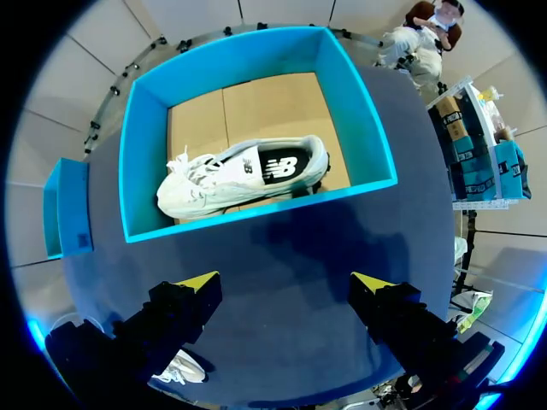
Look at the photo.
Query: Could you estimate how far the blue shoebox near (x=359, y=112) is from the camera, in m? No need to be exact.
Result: 0.22 m.
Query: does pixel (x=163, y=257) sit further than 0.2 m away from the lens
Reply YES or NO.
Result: YES.
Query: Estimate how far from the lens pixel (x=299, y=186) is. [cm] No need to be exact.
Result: 24 cm.
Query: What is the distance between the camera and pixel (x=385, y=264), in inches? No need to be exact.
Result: 13 in.
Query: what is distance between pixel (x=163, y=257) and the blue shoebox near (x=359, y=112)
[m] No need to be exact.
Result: 0.46 m.
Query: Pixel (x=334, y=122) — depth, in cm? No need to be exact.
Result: 32 cm.
